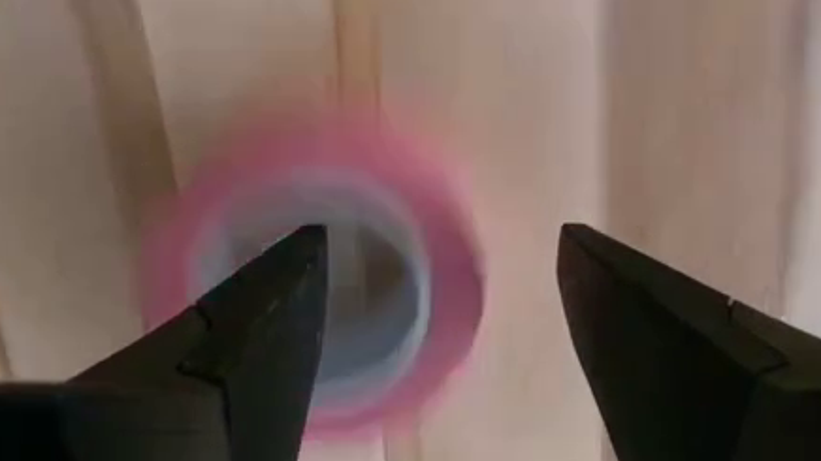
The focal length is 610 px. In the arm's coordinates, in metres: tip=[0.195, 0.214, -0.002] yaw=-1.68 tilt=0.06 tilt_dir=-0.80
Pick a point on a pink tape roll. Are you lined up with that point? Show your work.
Pink tape roll: at (341, 145)
Spot straight below the gripper: (450, 227)
Offset right in the picture: about -0.021 m
Offset up in the picture: about 0.015 m
Picture right, in the arm's axes = (cos(yaw), sin(yaw)) = (cos(-1.68), sin(-1.68)) = (-0.109, -0.994)
Picture up, in the arm's axes = (-sin(yaw), cos(yaw)) = (0.994, -0.109)
Move = offset right * picture right + offset up * picture up = -0.021 * (-0.109, -0.994) + 0.015 * (0.994, -0.109) = (0.017, 0.019) m
Goal = tip + move = (0.195, 0.214) + (0.017, 0.019) = (0.212, 0.233) m
Length of the move = sqrt(0.017^2 + 0.019^2) = 0.025 m
Lined up (within 0.02 m)? 0.025 >= 0.02, so no
